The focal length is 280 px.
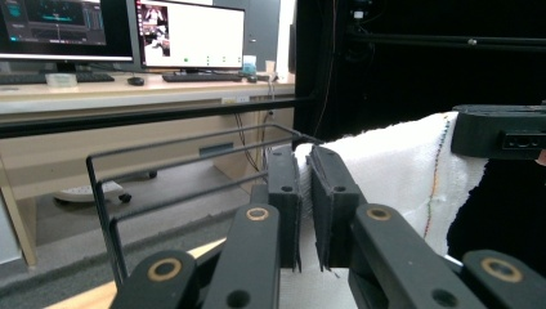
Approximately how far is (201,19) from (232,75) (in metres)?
0.35

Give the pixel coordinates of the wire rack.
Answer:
(168, 187)

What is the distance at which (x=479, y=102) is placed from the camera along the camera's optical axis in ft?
3.37

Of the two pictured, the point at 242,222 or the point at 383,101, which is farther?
the point at 383,101

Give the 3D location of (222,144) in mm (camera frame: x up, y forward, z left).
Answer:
(57, 1607, 294)

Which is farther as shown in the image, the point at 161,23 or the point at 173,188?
the point at 173,188

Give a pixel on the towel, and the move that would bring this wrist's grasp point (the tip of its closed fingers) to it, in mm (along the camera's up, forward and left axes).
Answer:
(393, 174), offset (-2, 23, -49)

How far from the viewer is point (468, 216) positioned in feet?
3.70

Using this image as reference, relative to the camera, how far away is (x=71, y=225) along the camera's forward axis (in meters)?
1.48

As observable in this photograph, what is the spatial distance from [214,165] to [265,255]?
2.25 m

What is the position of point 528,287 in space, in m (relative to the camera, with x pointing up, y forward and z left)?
(-0.024, 0.050, -0.046)

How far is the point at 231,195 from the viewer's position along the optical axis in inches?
73.73

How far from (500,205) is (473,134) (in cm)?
116.4

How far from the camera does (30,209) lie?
138.3 cm

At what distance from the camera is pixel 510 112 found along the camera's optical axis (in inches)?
5.86

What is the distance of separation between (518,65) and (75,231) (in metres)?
2.04

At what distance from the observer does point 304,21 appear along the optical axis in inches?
51.74

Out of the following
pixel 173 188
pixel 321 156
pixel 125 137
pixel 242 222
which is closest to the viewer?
pixel 242 222

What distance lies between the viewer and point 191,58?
5.364 feet
